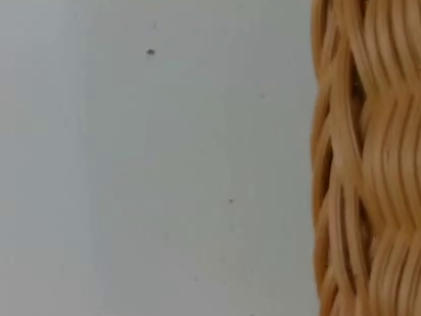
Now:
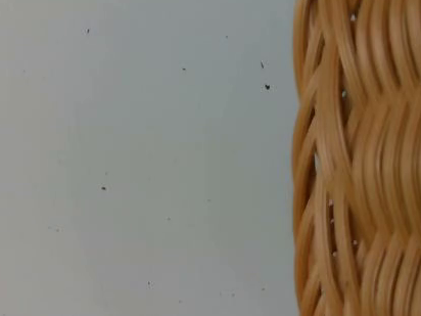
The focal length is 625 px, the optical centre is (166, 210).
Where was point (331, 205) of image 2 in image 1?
moved
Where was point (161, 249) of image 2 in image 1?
[247, 144]
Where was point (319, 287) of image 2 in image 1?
moved
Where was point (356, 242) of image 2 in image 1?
moved
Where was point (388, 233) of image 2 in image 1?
moved
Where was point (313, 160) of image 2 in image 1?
moved
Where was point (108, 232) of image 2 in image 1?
[156, 123]
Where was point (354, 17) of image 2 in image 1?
moved
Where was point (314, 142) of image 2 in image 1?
moved
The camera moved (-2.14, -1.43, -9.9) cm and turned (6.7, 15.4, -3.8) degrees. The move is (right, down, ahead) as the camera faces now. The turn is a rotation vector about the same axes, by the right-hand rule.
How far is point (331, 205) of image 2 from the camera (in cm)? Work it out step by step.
Match in image 1: it moved, so can't triangulate
Estimated depth ~ 12.1 cm
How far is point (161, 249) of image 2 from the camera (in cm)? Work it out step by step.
Match in image 1: (247, 144)
Lens distortion: small
Without the rotation = (247, 144) rotated by (-6.7, -15.4, 3.8) degrees = (80, 218)
Shift in x = 80 - 161 = -81 px
Pixels from centre = 80 - 166 = -86 px
Depth = (focal length * move right - pixels from centre * move ahead) / shift = (625 * (-2.14) - (-86) * (-9.9)) / (-81) = (-1337.5 - 851.4) / (-81) = -2188.9 / (-81) = 27.0 cm
